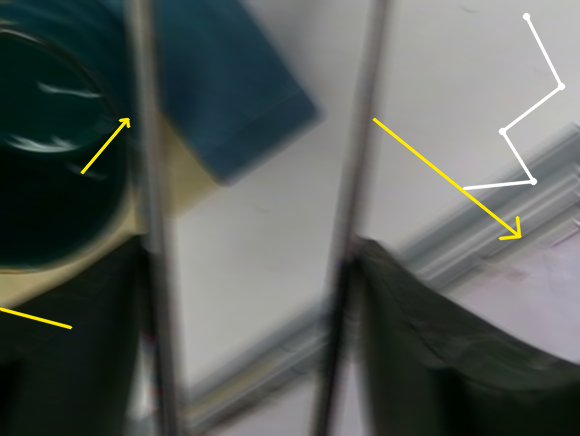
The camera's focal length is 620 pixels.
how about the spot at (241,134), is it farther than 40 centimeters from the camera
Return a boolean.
false

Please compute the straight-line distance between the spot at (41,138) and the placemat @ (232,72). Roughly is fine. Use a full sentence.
The straight-line distance between the spot at (41,138) and the placemat @ (232,72) is 9 centimeters.

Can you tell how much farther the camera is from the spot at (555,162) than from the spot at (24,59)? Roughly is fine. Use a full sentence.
The distance from the camera to the spot at (555,162) minus the distance to the spot at (24,59) comes out to 8 centimeters.

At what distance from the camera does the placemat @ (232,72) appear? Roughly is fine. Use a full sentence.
Measured from the camera, the placemat @ (232,72) is 27 centimeters away.

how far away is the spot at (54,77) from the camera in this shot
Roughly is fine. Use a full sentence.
The spot at (54,77) appears at a camera distance of 26 centimeters.

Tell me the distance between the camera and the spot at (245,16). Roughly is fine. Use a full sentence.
Along the camera's viewing axis, the spot at (245,16) is 26 centimeters out.

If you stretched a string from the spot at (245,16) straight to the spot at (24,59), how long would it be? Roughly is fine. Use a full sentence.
From the spot at (245,16) to the spot at (24,59) it is 10 centimeters.

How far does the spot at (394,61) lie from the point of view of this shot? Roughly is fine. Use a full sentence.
The distance between the lens and the spot at (394,61) is 29 centimeters.

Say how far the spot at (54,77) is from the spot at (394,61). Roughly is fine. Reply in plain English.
Straight-line distance, the spot at (54,77) to the spot at (394,61): 15 centimeters.

